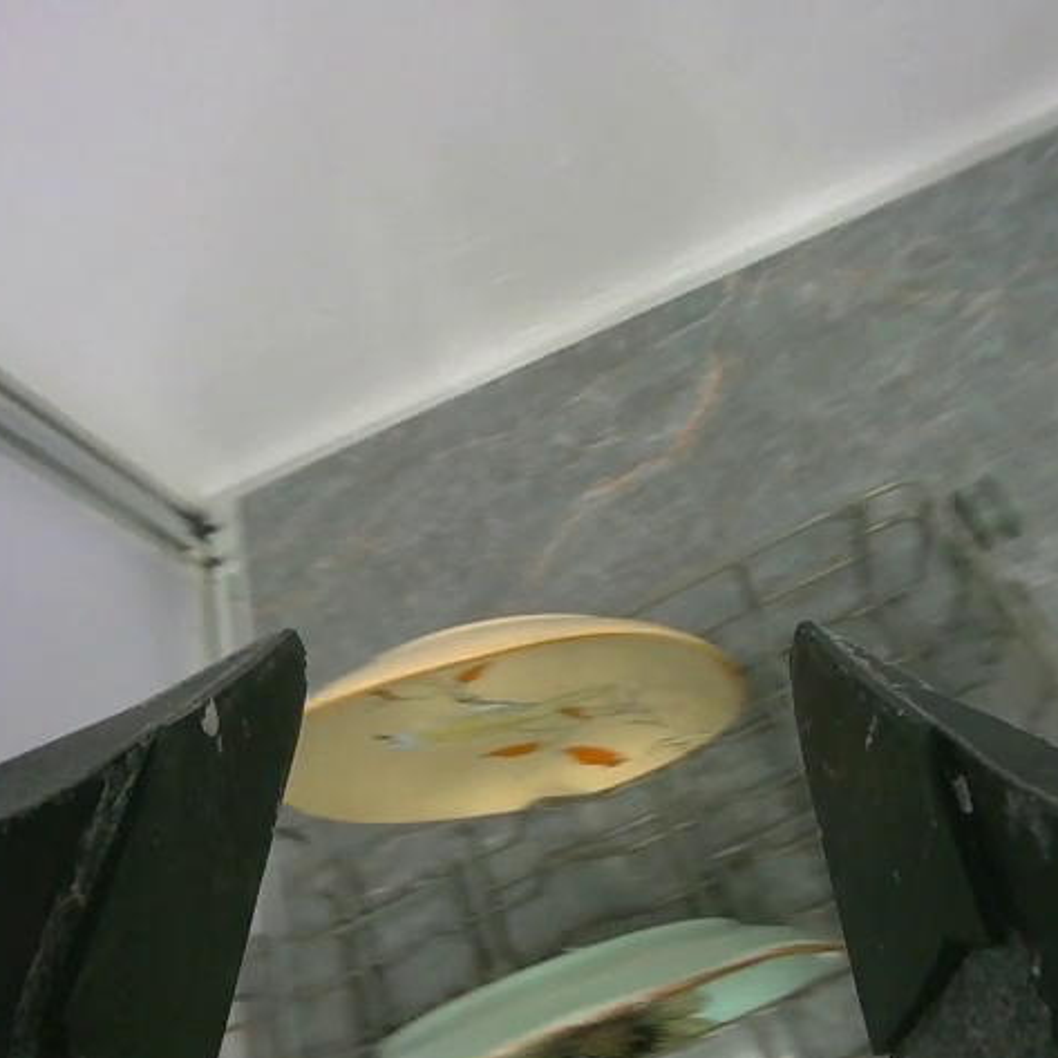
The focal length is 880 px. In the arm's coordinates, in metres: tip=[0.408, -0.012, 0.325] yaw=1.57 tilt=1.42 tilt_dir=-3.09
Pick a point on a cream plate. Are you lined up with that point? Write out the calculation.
Cream plate: pixel (506, 714)
Going straight down, the gripper lands at: (773, 900)
Error right in the image ≈ -0.093 m
Error up in the image ≈ 0.066 m
Image right, in the arm's axes = (cos(yaw), sin(yaw)) = (cos(1.57), sin(1.57)) = (0.001, 1.000)
Image up, in the arm's axes = (-sin(yaw), cos(yaw)) = (-1.000, 0.001)
Move = error right · image right + error up · image up = -0.093 · (0.001, 1.000) + 0.066 · (-1.000, 0.001) = (-0.066, -0.093) m
Goal = tip + move = (0.408, -0.012) + (-0.066, -0.093) = (0.342, -0.105) m
Distance to move = √((-0.066)² + (-0.093)²) = 0.114 m
Lined up (within 0.02 m)? 0.114 ≥ 0.02, so no
